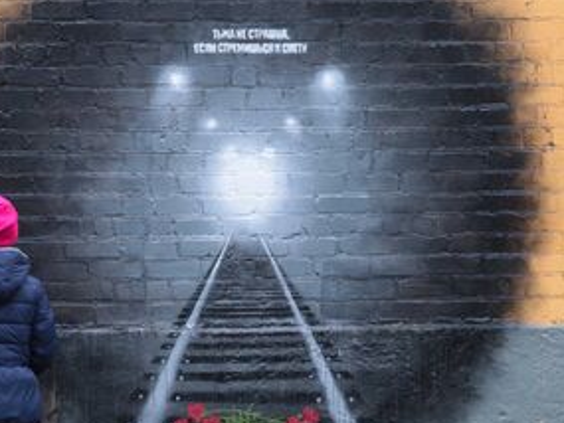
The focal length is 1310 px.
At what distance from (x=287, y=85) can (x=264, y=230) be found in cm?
75

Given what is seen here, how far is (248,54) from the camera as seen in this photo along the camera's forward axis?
22.0ft

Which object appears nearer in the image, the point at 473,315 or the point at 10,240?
the point at 10,240

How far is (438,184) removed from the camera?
22.2 feet

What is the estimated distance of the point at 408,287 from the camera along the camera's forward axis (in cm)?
674

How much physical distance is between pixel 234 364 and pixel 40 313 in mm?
2499

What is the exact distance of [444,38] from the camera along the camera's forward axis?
6759 mm

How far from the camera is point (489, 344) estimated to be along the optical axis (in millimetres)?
6708

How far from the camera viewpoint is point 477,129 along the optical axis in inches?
266

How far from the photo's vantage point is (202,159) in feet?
22.0

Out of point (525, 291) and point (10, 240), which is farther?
point (525, 291)

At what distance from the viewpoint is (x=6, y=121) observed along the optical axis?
21.6 feet

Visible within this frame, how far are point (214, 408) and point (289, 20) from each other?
203 centimetres

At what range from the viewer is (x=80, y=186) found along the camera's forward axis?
6.61m

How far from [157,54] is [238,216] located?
929mm

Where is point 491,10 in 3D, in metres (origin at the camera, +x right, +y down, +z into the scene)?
(1.07, -1.03, 6.75)

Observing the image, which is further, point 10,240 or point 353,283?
point 353,283

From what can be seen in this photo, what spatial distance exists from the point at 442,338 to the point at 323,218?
0.86 meters

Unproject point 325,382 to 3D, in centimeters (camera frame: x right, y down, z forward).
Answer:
(22, 88, 669)

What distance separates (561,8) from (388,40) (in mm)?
890

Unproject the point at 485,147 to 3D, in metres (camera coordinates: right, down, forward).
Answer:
(1.04, -0.33, 6.75)
